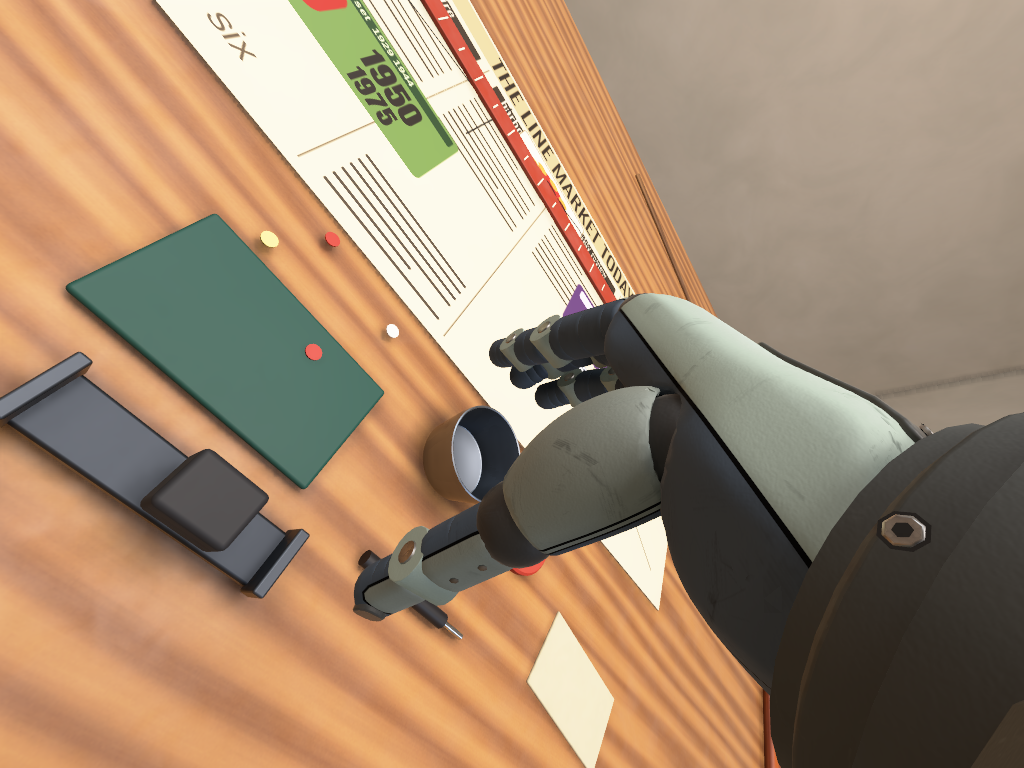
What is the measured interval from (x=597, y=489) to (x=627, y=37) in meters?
2.65

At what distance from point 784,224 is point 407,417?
2.58 metres

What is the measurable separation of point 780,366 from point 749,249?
2.85 meters

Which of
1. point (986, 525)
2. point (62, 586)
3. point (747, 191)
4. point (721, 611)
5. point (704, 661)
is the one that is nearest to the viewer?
point (986, 525)

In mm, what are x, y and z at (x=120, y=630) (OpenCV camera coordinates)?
(-254, 160, 292)

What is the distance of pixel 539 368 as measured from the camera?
0.18m

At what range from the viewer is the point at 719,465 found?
0.06 metres

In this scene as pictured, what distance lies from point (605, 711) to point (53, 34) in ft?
3.02

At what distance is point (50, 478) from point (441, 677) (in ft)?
1.21

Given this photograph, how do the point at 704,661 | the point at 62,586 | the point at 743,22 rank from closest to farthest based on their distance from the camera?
1. the point at 62,586
2. the point at 704,661
3. the point at 743,22

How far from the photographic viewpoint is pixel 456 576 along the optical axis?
10.1 cm

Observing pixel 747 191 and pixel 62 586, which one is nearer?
pixel 62 586

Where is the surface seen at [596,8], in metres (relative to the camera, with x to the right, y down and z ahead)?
(0.388, -1.724, 2.069)

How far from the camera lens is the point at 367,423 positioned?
466 millimetres

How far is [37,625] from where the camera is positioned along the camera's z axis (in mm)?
266

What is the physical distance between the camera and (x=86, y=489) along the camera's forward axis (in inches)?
11.66

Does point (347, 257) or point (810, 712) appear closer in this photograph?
point (810, 712)

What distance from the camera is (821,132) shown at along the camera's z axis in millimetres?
2072

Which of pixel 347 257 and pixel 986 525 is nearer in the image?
pixel 986 525

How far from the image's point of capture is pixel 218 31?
1.447 ft

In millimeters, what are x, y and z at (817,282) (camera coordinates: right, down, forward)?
(1693, -563, 2497)

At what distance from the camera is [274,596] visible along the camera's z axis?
0.36 m

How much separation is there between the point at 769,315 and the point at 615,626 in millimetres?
2562
